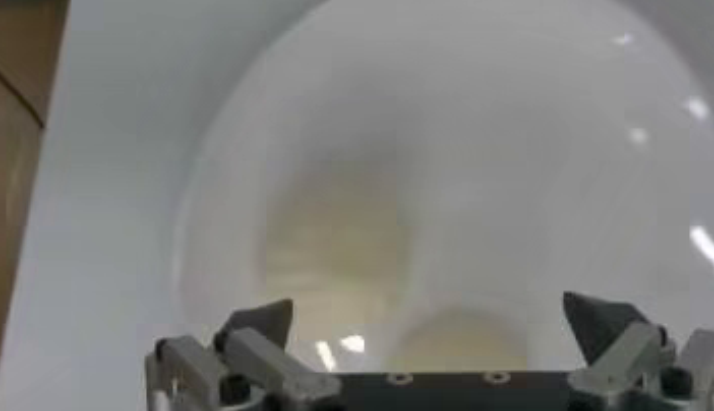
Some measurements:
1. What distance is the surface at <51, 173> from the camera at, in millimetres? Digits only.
329
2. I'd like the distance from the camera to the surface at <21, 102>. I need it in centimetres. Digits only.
97.3
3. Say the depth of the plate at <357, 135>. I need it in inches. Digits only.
13.5
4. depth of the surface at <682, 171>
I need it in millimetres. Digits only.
364
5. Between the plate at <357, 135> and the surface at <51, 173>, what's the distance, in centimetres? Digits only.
14.7
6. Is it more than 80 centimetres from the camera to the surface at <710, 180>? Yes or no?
no
